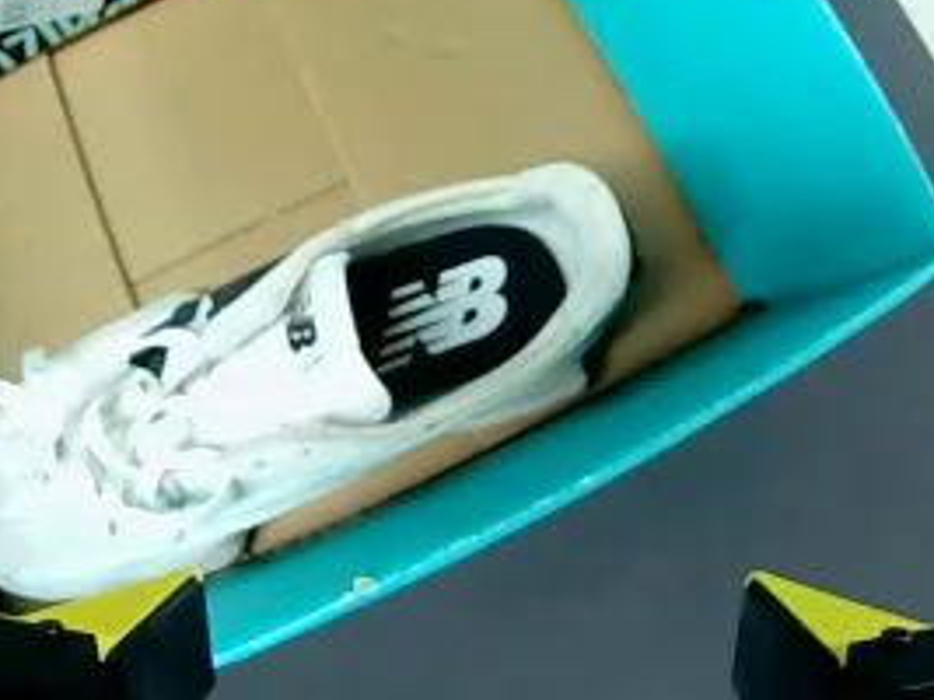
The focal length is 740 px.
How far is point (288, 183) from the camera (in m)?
0.328
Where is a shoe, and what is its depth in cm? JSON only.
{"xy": [134, 460], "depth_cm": 22.7}
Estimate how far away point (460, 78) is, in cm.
34.1
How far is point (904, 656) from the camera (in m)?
0.072
